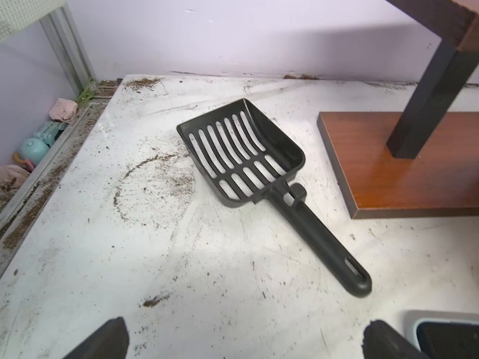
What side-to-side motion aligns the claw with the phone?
15.5 cm to the right.

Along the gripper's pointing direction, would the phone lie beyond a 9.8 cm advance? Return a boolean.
False

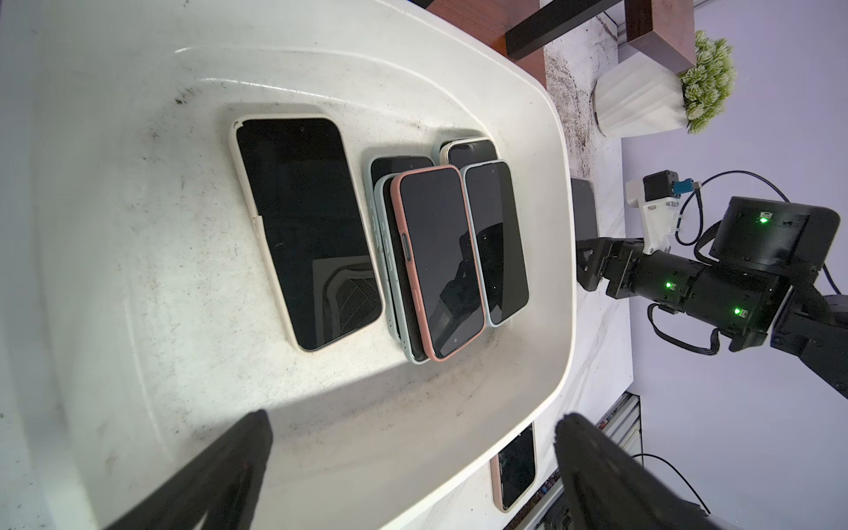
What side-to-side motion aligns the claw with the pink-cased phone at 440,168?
1.9 cm to the right.

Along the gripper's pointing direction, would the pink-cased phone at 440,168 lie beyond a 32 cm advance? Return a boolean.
False

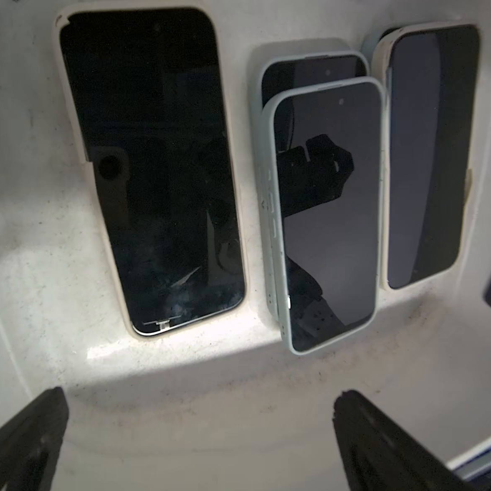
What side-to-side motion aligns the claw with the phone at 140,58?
3.0 cm to the left.

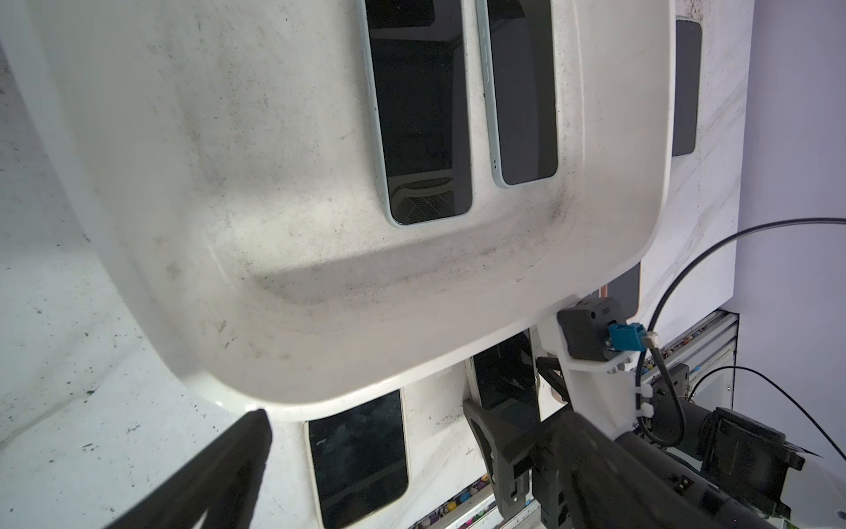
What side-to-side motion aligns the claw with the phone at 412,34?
0.3 cm to the left.

